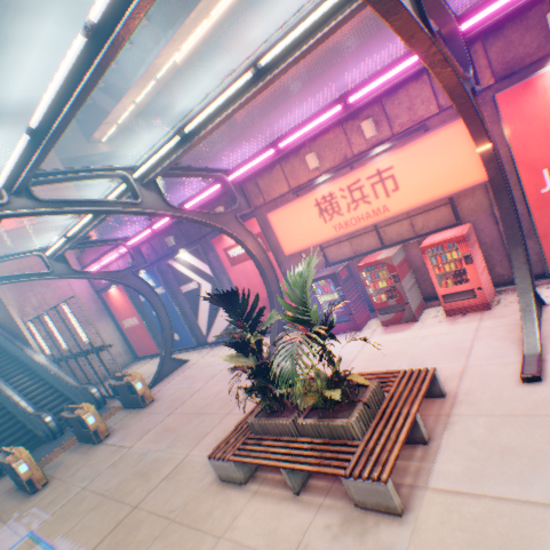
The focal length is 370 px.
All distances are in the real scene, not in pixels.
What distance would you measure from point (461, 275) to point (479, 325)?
4.47ft

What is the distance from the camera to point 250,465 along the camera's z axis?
6.89 metres

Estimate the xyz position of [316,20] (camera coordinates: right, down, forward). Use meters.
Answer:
(0.63, -3.78, 5.66)

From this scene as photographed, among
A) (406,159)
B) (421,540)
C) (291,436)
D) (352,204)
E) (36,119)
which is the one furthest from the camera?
(352,204)

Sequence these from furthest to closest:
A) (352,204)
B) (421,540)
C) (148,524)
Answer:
(352,204)
(148,524)
(421,540)

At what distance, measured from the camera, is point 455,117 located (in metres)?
8.65

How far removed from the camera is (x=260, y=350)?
6.93 meters

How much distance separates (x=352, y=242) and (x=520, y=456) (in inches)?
303

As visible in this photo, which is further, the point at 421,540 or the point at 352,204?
the point at 352,204

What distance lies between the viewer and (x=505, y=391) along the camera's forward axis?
19.2 feet

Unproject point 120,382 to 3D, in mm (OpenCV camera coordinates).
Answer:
(-5932, 4197, 14282)

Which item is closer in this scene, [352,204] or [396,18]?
[396,18]

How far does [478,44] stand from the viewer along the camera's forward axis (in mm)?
7901

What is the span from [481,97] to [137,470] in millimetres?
12137

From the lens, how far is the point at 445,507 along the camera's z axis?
4420 millimetres

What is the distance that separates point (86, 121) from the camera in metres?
24.6

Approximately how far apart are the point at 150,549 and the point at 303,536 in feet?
10.0

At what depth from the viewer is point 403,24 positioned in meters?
4.85

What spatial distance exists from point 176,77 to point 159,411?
73.7 feet

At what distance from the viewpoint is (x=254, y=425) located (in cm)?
706

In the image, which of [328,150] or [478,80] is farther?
[328,150]

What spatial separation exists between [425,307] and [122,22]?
9633mm

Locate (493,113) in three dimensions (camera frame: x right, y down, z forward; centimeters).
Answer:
(493, -360, 818)
